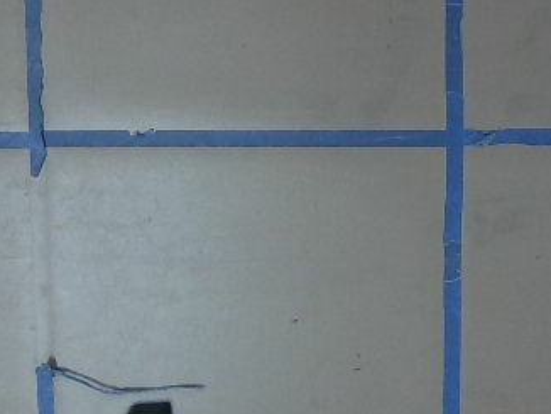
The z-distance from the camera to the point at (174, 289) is 48 cm.
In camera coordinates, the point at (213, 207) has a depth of 47 cm.
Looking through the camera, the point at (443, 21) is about 43 cm away.
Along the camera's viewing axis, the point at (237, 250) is 48 cm out.
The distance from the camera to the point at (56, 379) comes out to 51 cm.
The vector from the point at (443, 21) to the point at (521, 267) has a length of 15 cm.
